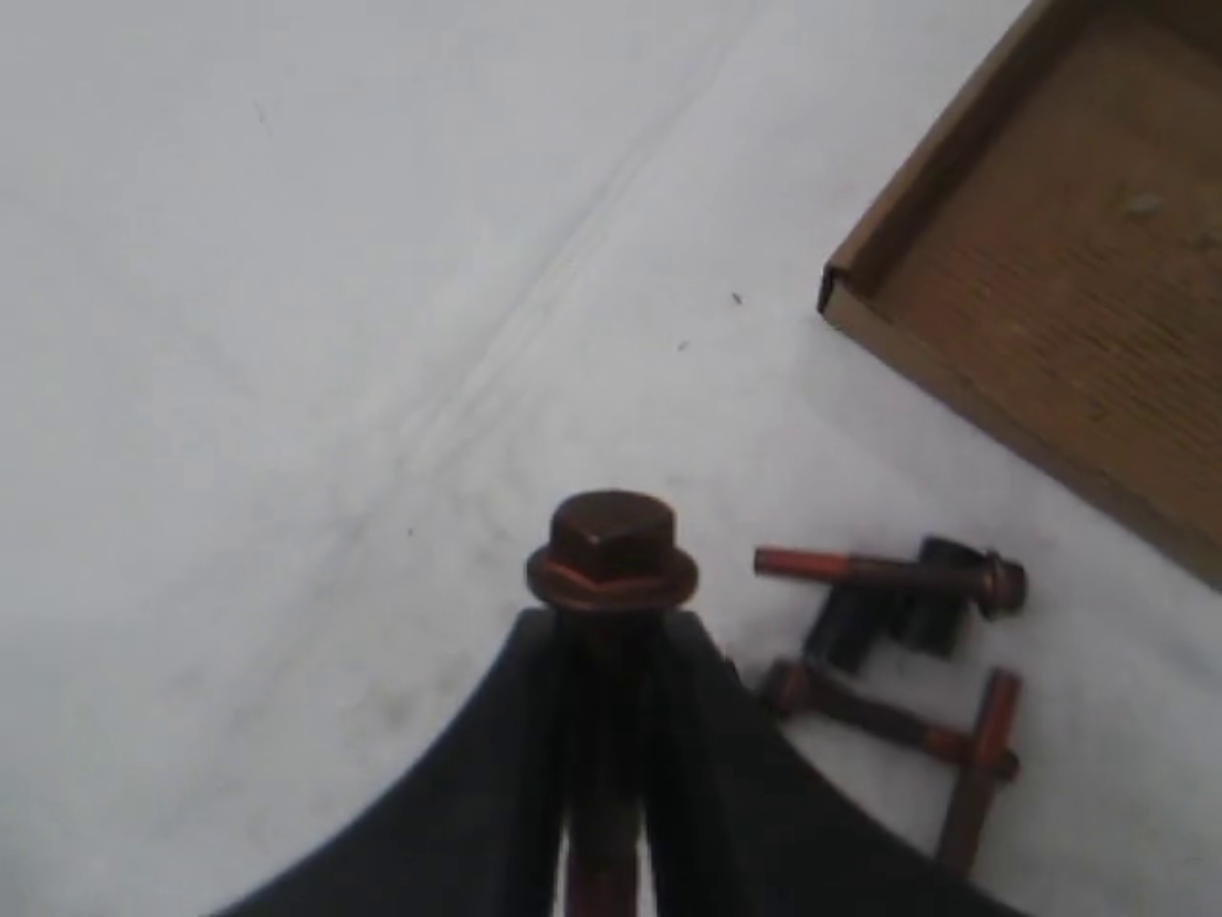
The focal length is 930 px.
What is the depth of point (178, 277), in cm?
34.8
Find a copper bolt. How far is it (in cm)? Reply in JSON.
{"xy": [795, 688], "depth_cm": 27.6}
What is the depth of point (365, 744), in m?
0.302
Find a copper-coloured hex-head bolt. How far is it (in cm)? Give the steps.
Position in the image: (608, 558)
Edges: (537, 551), (680, 551)
Apparent size = 680 - 537 = 143 px
Physical size ≈ 1.8 cm
Depth = focal length · physical size / apparent size = 930 · 1.8 / 143 = 11.7 cm
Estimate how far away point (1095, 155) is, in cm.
31.3
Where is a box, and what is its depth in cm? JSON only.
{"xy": [1033, 268], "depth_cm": 30.7}
